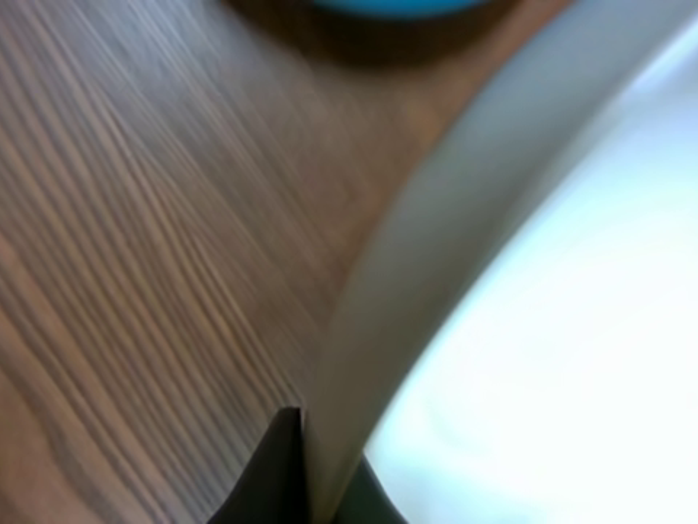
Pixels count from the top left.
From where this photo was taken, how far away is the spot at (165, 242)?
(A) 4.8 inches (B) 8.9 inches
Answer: (B)
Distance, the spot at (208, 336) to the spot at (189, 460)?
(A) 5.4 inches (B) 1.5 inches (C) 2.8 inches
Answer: (C)
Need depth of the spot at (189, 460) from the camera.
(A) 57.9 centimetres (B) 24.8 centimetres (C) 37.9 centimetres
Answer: (B)
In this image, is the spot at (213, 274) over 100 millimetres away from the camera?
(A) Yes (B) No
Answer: (A)
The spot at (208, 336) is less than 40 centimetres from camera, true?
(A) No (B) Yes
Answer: (B)
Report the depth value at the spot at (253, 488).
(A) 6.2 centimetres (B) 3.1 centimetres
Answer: (A)
